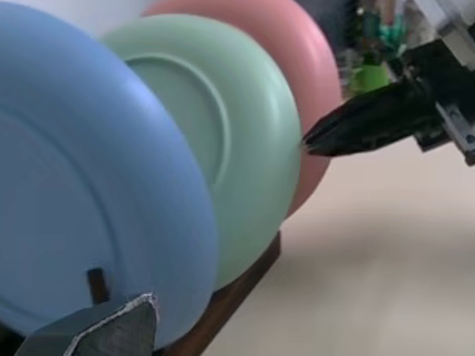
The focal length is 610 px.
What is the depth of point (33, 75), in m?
0.232
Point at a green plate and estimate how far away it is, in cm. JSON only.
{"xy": [222, 87], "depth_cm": 33.6}
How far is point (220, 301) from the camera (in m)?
0.391
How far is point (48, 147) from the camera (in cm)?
24.3
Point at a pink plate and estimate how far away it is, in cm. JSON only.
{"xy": [245, 3], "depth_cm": 39.0}
